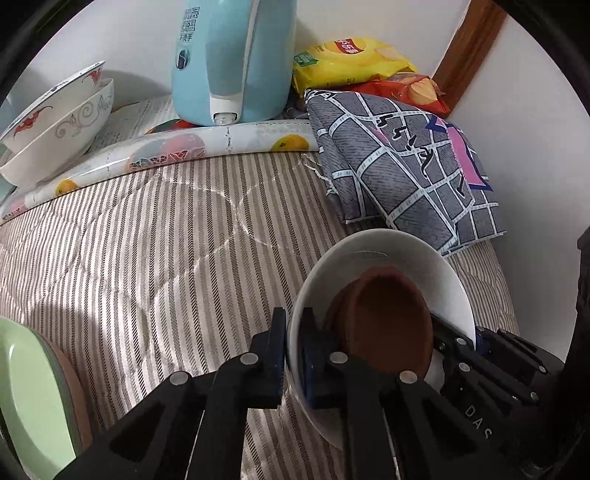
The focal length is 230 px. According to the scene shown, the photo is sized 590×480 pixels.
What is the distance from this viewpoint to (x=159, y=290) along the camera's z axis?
0.139m

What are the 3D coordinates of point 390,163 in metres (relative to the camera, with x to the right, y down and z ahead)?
(0.074, -0.069, 0.147)

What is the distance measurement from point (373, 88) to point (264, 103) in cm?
15.3

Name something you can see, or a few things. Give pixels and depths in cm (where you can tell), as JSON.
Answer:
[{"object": "green plate", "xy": [33, 399]}, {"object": "folded grey checked cloth", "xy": [406, 170], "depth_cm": 14.6}, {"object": "blue kettle", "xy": [229, 63]}, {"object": "brown dish", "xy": [391, 321], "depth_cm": 12.0}, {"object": "white bowl", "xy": [387, 251], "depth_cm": 12.8}]

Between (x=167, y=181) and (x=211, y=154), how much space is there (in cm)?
4.8

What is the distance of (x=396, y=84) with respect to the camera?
0.208m

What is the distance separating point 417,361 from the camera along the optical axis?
0.108 metres

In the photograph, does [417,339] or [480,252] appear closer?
[417,339]

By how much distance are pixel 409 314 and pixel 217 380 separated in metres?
0.112

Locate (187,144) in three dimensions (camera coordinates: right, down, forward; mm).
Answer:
(-94, -101, 171)

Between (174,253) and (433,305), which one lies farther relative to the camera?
(174,253)

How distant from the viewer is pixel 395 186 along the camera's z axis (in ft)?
0.481

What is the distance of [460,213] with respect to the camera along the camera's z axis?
19.9 cm

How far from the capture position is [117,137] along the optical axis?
192 millimetres

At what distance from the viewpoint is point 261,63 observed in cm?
15.6

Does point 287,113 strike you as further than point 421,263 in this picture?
Yes

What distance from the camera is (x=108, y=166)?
0.150 m

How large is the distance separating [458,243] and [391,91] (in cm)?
21.0
